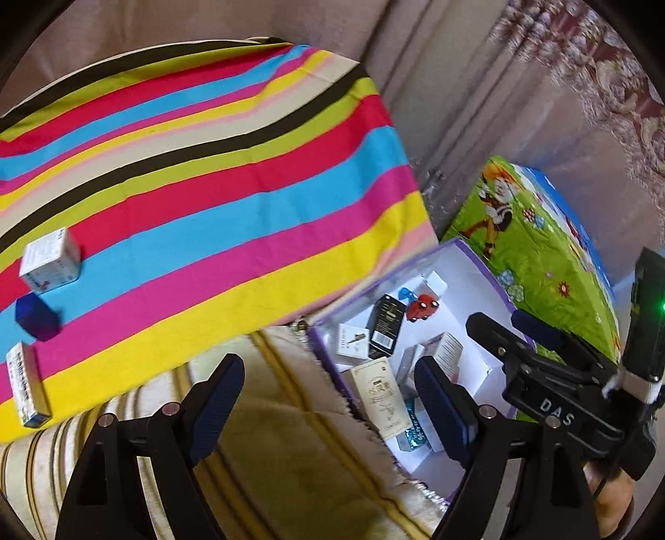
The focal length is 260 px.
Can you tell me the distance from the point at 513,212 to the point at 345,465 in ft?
2.036

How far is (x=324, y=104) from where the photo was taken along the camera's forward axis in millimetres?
340

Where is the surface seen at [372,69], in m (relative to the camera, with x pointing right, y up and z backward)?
(0.105, 0.519, -0.437)

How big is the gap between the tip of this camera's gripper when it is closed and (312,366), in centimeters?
5.9

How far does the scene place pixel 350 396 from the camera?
0.638 feet

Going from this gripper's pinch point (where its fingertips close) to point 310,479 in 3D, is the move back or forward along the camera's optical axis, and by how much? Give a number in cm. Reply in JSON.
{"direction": "back", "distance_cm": 3.0}

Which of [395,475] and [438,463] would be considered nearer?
[395,475]

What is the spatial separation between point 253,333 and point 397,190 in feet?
0.744

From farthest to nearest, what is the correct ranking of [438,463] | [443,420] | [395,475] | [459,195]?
[459,195] > [438,463] > [395,475] > [443,420]

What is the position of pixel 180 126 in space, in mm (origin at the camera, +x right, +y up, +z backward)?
(-255, 279, -322)

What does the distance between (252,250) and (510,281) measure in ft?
2.009

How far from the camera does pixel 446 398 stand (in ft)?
0.258

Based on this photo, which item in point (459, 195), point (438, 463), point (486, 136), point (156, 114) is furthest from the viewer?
point (459, 195)

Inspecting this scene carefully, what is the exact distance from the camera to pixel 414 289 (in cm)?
42.4

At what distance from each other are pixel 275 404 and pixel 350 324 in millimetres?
227

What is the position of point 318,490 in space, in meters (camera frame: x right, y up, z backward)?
(-0.005, -0.100, -0.097)

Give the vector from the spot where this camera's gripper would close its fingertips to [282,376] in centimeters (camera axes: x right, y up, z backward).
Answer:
(-2.9, -2.2, -2.6)

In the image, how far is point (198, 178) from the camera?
0.886ft

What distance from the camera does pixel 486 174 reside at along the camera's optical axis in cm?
48.9

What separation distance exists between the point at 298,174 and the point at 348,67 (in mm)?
246

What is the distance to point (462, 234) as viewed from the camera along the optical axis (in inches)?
24.08

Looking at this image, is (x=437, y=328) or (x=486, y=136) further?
(x=486, y=136)

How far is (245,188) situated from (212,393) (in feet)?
0.867

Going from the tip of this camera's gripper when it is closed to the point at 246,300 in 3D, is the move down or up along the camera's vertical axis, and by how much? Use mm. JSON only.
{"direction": "up", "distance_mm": 24}

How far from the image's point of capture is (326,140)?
0.329 m

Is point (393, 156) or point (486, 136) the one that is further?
point (486, 136)

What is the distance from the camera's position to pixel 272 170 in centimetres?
31.2
